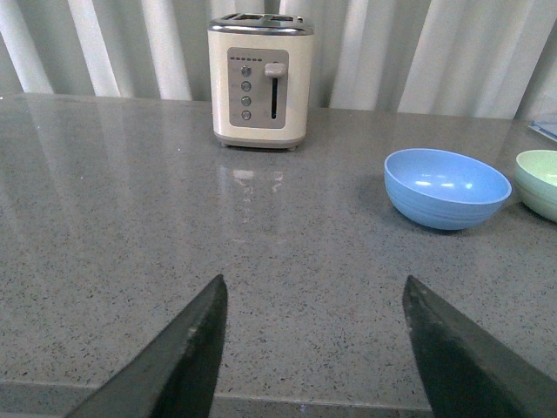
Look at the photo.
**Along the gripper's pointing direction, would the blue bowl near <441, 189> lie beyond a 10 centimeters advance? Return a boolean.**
true

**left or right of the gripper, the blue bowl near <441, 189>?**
right

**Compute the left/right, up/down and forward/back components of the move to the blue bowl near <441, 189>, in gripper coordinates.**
right 19.7 centimeters, down 12.1 centimeters and forward 31.5 centimeters

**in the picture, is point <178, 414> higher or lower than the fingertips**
lower

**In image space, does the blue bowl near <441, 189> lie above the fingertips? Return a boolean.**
true

